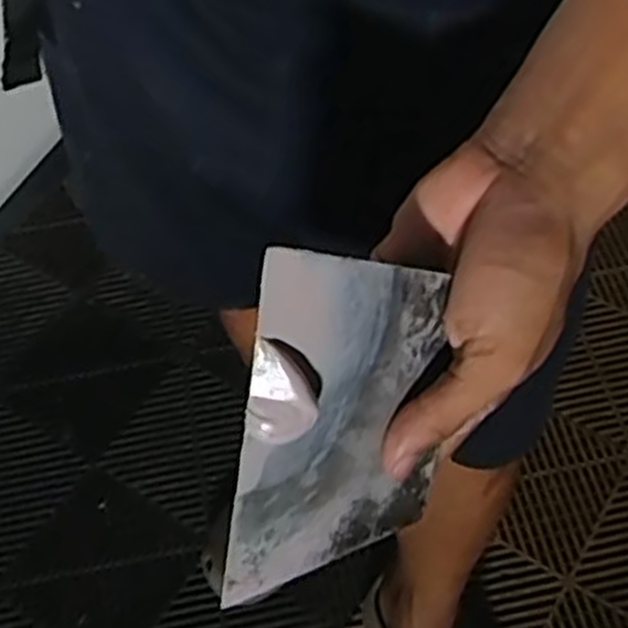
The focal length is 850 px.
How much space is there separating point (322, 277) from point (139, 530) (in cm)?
85.3

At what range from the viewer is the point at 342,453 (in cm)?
33.6

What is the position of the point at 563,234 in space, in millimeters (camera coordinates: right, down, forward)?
(90, -29, 314)

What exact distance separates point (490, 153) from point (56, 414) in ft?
3.091

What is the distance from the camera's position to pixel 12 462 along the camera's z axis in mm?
1116

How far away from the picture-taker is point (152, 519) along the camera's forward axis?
1070mm

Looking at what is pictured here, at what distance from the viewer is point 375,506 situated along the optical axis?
36.0cm

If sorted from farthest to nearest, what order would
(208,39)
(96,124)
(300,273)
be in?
1. (96,124)
2. (208,39)
3. (300,273)

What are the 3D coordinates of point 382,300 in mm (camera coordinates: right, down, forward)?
(25, -5, 318)

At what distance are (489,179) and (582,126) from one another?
38mm

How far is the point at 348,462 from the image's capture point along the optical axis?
0.341m

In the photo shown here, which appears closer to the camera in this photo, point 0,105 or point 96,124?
point 96,124

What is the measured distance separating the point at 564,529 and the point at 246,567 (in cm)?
82.9

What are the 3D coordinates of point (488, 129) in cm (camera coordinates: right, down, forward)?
(6.9, -7.2, 34.2)

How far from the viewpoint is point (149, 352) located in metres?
1.186

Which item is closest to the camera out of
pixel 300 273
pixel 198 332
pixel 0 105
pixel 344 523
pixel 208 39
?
pixel 300 273

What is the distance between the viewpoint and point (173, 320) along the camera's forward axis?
1201 mm

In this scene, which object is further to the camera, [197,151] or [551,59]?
[197,151]

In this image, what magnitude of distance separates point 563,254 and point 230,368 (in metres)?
0.870

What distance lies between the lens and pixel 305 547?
1.129 feet

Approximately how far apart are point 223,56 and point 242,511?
244mm

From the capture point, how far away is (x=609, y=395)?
1.171 meters

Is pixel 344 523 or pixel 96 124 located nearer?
pixel 344 523
